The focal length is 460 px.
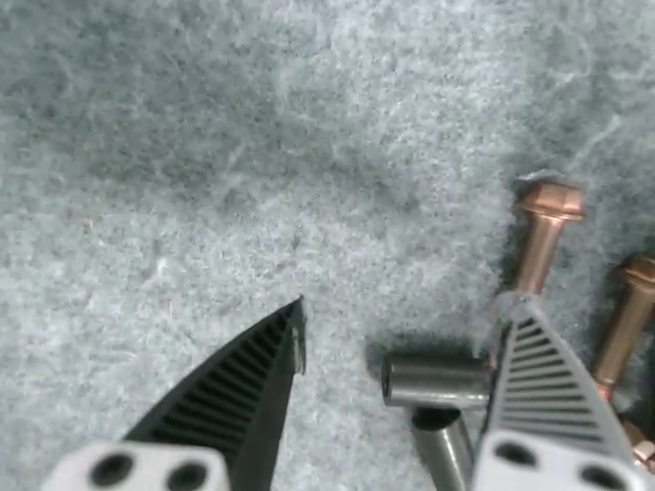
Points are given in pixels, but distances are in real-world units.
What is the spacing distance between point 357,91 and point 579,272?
101 millimetres

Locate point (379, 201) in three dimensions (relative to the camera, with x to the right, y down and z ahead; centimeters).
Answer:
(1.7, -1.5, 15.8)

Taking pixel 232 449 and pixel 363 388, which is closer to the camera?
pixel 232 449

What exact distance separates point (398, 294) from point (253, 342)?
0.225ft

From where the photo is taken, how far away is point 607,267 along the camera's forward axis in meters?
0.165

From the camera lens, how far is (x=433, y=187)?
0.157 metres

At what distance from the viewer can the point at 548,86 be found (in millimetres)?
152

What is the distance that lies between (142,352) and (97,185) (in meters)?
0.061

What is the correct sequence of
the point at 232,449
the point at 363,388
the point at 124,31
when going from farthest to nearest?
the point at 363,388
the point at 124,31
the point at 232,449

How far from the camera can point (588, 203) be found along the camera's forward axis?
6.29 inches

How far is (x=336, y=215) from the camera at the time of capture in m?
0.158

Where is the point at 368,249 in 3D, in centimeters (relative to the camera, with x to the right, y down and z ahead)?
(1.4, 0.2, 16.1)

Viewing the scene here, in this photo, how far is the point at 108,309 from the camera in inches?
6.41

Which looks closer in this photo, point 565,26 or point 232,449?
point 232,449

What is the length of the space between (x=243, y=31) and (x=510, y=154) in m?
0.096

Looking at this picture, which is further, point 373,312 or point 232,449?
point 373,312

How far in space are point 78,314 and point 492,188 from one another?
5.93 inches

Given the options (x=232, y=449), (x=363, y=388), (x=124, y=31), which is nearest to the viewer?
(x=232, y=449)

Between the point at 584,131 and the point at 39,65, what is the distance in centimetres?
17.9

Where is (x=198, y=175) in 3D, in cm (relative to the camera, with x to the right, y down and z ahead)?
(-4.4, -2.3, 15.4)

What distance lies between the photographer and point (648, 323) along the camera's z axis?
0.555ft

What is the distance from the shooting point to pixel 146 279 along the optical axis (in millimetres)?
161

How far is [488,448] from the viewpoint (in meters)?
0.071
